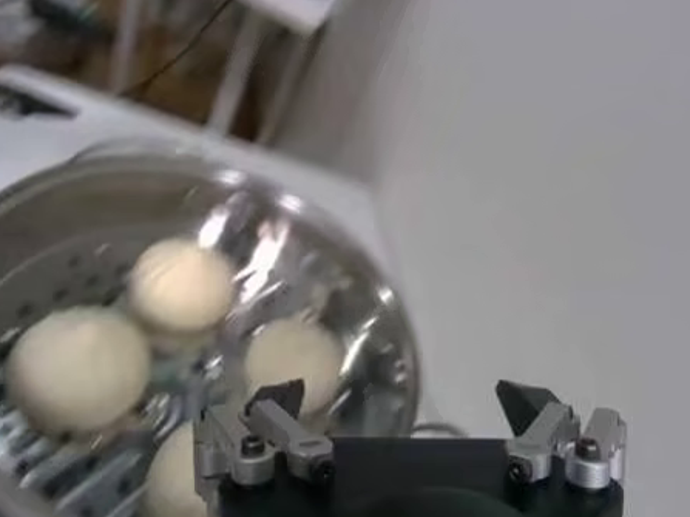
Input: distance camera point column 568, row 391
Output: About 17.9 inches
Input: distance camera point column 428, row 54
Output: About 35.7 inches
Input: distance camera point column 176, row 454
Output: About 11.5 inches
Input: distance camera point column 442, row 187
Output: About 29.7 inches
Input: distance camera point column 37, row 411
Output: About 11.7 inches
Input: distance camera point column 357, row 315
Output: About 16.6 inches
